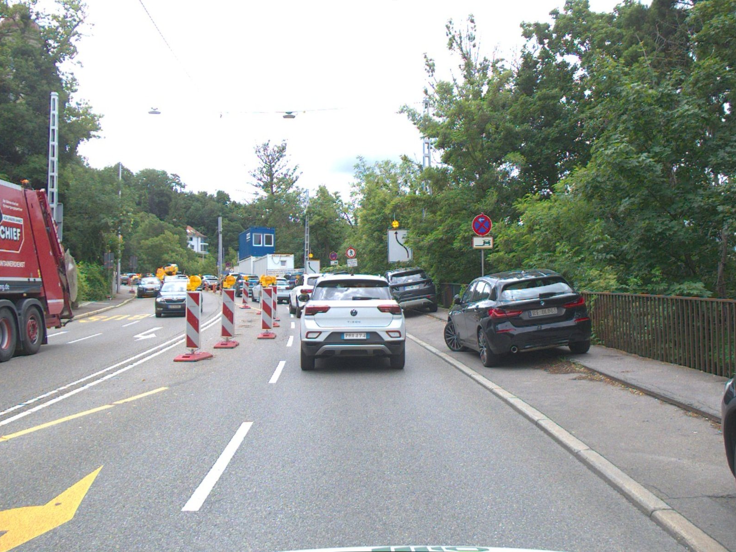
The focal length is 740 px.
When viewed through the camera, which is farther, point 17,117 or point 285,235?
point 285,235

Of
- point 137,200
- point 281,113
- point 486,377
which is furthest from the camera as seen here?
point 137,200

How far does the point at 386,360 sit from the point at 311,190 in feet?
184

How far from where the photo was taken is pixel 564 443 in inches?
267

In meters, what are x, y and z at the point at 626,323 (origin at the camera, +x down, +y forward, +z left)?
(0.79, 12.89, -4.54)

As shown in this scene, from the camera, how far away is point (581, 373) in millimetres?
10699

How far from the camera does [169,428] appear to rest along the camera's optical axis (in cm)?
784

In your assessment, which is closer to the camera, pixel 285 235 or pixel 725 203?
pixel 725 203

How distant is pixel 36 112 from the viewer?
50.6m

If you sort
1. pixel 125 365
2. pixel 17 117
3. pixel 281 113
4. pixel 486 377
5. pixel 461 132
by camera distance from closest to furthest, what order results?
pixel 486 377
pixel 125 365
pixel 461 132
pixel 281 113
pixel 17 117

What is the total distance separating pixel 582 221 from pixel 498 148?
11558 millimetres

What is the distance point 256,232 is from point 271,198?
12.4ft

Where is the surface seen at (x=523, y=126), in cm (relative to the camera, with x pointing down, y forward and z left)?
(-572, 2959, -625)

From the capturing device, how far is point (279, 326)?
77.3ft

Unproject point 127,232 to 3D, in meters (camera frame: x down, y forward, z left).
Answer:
(-2.93, 52.92, 16.97)

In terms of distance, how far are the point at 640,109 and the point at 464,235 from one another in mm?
11146

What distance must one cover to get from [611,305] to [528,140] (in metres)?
16.3

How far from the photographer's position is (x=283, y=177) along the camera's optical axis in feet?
253

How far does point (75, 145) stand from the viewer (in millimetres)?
54200

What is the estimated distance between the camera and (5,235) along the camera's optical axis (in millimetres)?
14992

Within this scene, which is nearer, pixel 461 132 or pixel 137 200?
pixel 461 132

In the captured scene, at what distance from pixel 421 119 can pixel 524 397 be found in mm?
21887

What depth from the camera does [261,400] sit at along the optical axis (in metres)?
9.40
